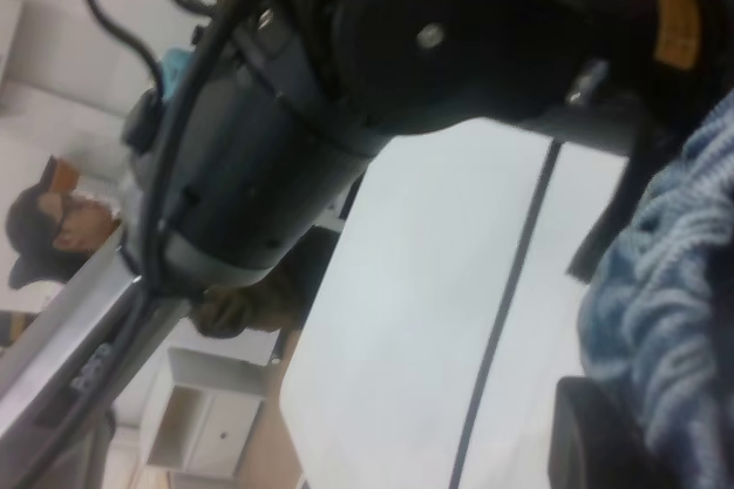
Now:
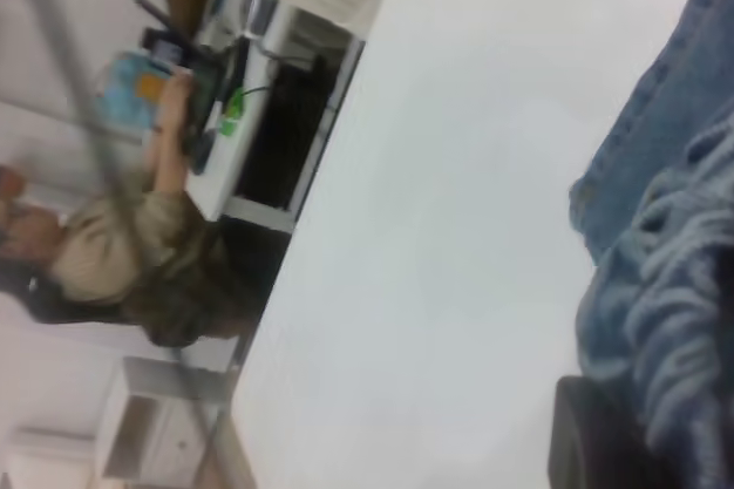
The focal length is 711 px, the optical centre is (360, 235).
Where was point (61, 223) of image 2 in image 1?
[113, 216]
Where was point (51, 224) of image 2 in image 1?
[104, 217]
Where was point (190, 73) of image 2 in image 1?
hidden
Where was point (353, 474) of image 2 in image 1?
[406, 464]
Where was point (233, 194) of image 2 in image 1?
hidden
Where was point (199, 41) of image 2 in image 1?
hidden
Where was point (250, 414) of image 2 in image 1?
[301, 404]
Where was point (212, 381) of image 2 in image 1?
[253, 373]
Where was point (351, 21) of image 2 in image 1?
hidden
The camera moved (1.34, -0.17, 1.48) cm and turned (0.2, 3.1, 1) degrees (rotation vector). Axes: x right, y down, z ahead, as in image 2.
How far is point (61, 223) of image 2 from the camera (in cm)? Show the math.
Same point in image 1: (113, 216)
Lens distortion: small
Corrected for the turn = (113, 216) rotated by (-0.2, -3.1, -1) degrees = (69, 223)
Disparity in x = 69 - 61 = 8 px, too small to triangulate
Depth by eye: about 208.4 cm
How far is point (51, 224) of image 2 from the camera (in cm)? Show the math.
Same point in image 1: (104, 217)
Lens distortion: small
Corrected for the turn = (104, 217) rotated by (-0.2, -3.1, -1) degrees = (59, 224)
Disparity in x = 59 - 51 = 8 px, too small to triangulate
Depth by eye: about 204.1 cm
